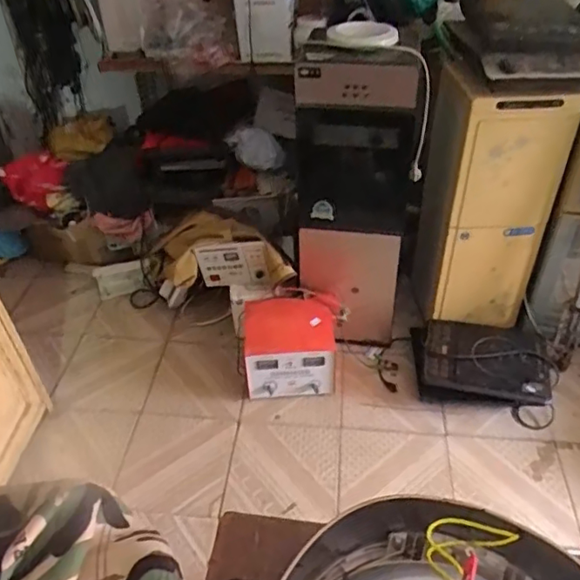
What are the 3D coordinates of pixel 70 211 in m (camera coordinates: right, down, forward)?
(-0.656, -0.236, 1.678)

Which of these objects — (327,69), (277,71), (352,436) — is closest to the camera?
(327,69)

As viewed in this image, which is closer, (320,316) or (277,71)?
(277,71)

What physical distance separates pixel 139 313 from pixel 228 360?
35.9 centimetres

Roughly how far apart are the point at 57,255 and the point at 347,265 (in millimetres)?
907

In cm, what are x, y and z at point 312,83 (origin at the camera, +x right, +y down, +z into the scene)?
(4.6, -42.8, 115.3)

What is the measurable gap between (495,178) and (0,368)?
4.249ft

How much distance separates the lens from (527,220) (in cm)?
150.1

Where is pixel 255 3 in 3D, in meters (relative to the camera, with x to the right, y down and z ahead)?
(-0.081, -0.671, 1.304)

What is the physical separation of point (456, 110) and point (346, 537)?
1554 millimetres

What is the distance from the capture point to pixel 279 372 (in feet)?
5.00

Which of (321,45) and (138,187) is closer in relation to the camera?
(321,45)

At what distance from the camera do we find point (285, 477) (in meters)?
1.48

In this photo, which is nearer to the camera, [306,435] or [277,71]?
[277,71]

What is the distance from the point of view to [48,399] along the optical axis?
1588 millimetres

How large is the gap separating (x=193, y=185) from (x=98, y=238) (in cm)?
34.3

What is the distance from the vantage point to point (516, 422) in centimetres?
154.4

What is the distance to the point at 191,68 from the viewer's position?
1.34 m

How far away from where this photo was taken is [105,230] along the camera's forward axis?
170.7 cm

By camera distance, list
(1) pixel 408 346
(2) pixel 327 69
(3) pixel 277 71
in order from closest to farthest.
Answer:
(2) pixel 327 69 → (3) pixel 277 71 → (1) pixel 408 346

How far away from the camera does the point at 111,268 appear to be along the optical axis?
1.77 metres

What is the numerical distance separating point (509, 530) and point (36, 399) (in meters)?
1.35

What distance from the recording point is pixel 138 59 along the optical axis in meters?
1.31
